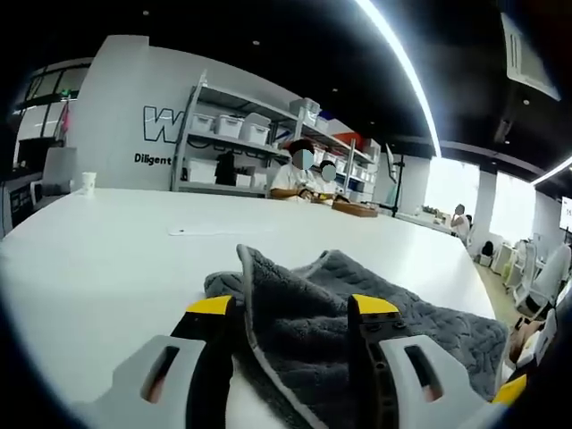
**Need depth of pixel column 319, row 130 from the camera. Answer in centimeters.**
It's 283.2 centimeters away.

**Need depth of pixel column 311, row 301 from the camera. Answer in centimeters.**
It's 14.5 centimeters away.

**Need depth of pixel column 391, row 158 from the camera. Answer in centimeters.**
It's 183.2 centimeters away.

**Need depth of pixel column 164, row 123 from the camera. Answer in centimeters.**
It's 183.9 centimeters away.

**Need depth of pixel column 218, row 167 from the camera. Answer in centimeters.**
It's 228.0 centimeters away.

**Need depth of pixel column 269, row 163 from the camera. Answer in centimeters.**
It's 294.6 centimeters away.

